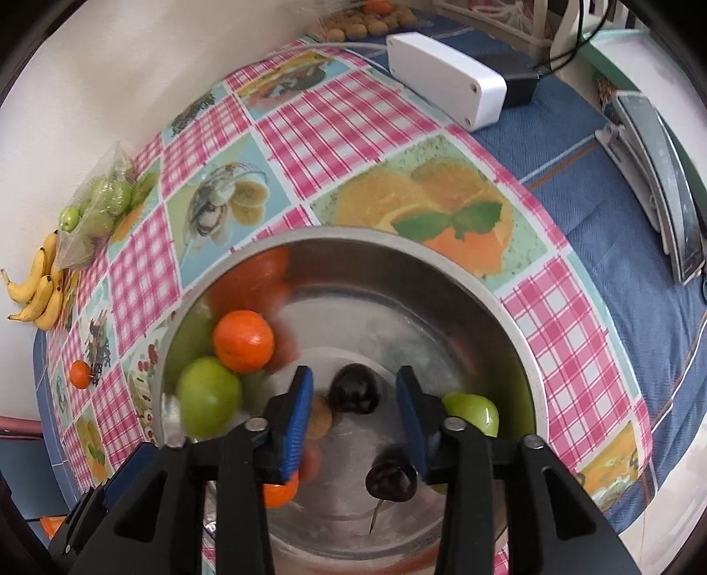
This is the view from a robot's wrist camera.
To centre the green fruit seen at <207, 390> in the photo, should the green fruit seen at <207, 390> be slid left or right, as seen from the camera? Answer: Right.
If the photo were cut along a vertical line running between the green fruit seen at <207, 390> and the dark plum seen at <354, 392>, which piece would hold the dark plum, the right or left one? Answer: Right.
